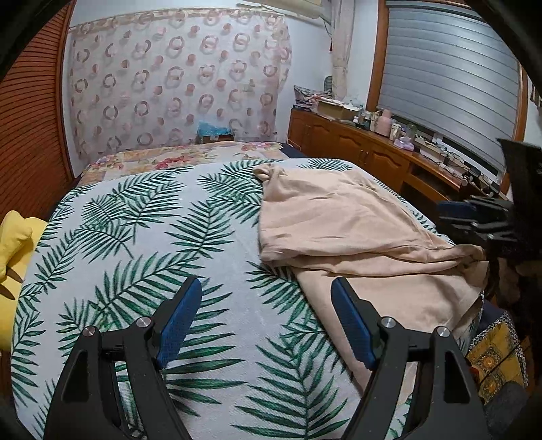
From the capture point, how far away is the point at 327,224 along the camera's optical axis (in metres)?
0.25

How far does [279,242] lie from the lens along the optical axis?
0.20m

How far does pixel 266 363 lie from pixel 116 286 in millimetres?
147

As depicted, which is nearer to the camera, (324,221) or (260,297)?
(260,297)

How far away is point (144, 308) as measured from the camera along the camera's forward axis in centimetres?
14.4

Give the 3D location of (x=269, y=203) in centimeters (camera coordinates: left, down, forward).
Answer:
(-0.6, -3.3, 28.4)

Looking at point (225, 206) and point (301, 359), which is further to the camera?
point (225, 206)

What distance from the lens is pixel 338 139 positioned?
159.2cm

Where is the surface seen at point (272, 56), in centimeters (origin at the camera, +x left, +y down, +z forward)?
(-6.9, -171.7, 157.3)

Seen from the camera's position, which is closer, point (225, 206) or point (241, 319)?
point (241, 319)

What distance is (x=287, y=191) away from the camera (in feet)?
0.97

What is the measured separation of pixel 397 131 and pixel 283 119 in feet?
4.14

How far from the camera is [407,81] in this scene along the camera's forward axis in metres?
1.17

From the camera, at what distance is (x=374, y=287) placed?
0.603ft

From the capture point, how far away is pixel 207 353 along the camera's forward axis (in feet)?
0.42

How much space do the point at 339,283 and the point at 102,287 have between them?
0.658 feet

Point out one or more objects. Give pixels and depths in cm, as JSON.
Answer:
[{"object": "beige garment", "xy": [338, 223], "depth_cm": 25.2}, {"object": "bed", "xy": [142, 244], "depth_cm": 20.0}]

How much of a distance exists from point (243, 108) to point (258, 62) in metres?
0.52
